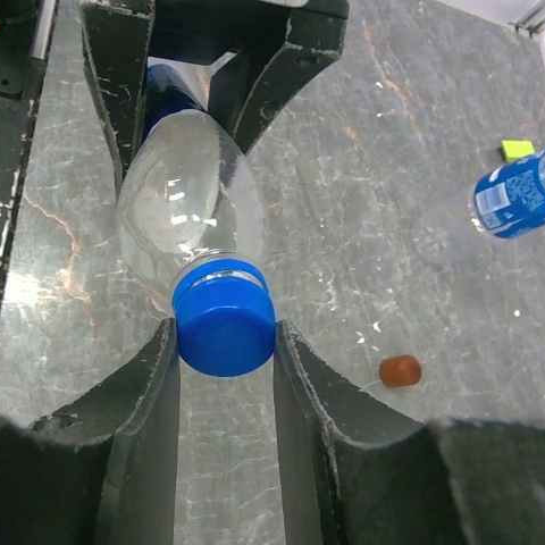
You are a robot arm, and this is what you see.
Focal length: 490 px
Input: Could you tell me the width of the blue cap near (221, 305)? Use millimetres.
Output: Approximately 28 millimetres.
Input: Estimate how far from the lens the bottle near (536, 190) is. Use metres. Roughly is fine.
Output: Approximately 0.41 metres.
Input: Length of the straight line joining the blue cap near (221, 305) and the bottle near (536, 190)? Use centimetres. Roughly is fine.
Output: Approximately 38 centimetres.
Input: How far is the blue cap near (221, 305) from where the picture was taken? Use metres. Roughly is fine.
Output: Approximately 0.13 metres.
